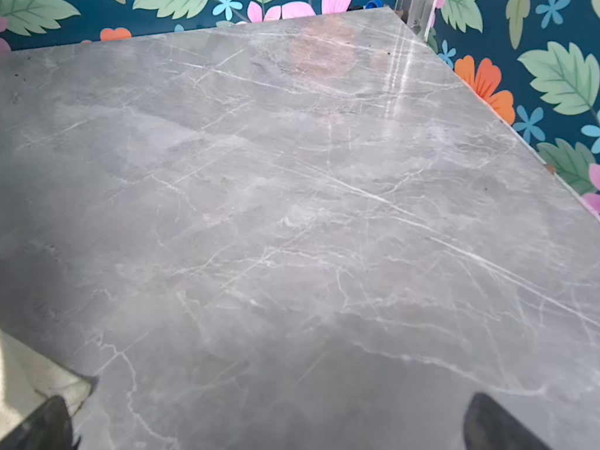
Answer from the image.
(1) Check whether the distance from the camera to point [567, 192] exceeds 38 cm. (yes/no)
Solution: No.
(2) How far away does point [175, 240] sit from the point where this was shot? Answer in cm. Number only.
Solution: 23.4
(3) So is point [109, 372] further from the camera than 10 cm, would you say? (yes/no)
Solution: Yes.
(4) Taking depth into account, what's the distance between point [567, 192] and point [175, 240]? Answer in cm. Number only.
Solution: 26.7
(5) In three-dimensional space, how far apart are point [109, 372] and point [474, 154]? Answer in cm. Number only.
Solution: 28.1
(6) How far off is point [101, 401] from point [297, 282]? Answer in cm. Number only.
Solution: 11.1
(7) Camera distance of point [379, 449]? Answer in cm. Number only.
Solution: 17.8
